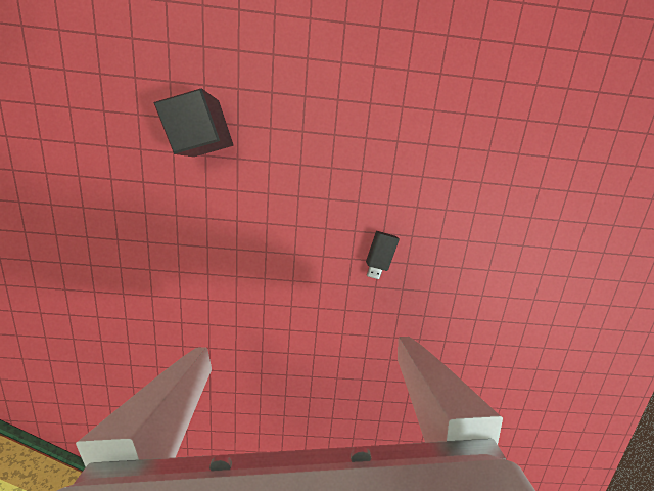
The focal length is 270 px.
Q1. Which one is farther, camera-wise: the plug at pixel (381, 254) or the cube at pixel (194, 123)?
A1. plug

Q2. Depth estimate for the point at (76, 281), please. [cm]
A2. 15.9

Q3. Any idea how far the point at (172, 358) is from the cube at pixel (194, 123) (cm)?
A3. 14.4

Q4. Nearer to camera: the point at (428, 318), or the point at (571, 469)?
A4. point at (428, 318)

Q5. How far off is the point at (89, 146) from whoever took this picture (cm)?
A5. 14.1

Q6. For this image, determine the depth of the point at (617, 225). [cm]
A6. 15.8

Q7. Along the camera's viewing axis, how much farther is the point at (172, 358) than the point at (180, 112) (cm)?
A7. 5.7

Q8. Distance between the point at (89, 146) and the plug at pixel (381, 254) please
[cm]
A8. 16.5

